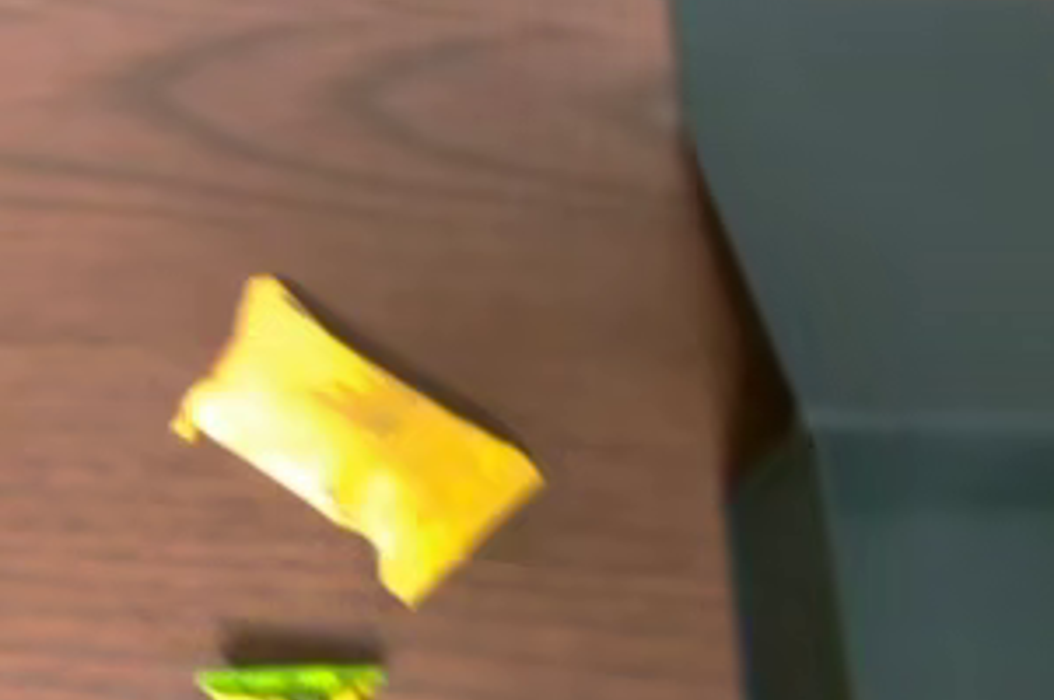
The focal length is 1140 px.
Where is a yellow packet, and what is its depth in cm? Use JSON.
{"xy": [337, 428], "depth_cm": 37.0}
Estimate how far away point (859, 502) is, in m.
0.414
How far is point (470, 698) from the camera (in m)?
0.378
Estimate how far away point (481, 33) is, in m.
0.475
